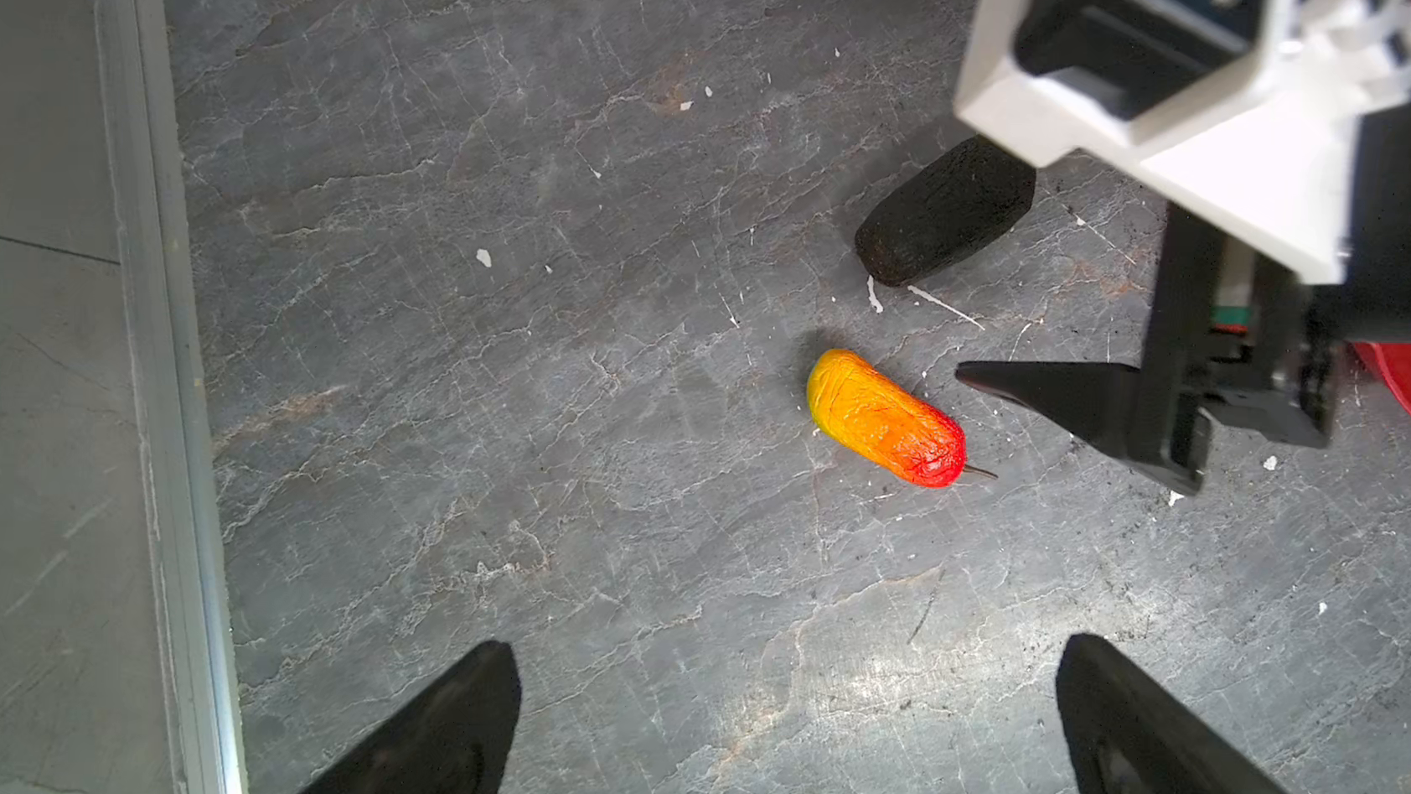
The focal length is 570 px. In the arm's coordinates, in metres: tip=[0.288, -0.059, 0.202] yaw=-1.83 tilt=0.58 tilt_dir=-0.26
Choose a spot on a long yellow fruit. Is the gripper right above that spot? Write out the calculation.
Long yellow fruit: pixel (867, 412)
Going straight down, the gripper lands at: (783, 513)
Offset right in the picture ≈ 0.040 m
Offset up in the picture ≈ 0.048 m
Picture right, in the arm's axes = (cos(yaw), sin(yaw)) = (cos(-1.83), sin(-1.83)) = (-0.256, -0.967)
Picture up, in the arm's axes = (-sin(yaw), cos(yaw)) = (0.967, -0.256)
Move = offset right * picture right + offset up * picture up = 0.040 * (-0.256, -0.967) + 0.048 * (0.967, -0.256) = (0.036, -0.051) m
Goal = tip + move = (0.288, -0.059) + (0.036, -0.051) = (0.324, -0.110) m
Length of the move = sqrt(0.036^2 + (-0.051)^2) = 0.062 m
Lined up (within 0.02 m)? 0.062 >= 0.02, so no
